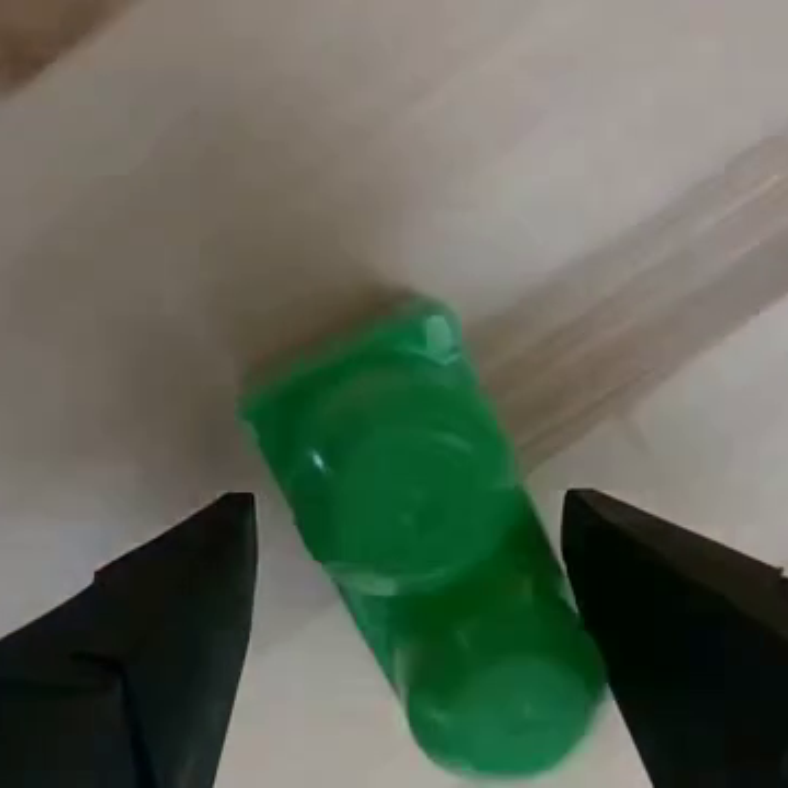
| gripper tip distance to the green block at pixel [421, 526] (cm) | 2.1 |
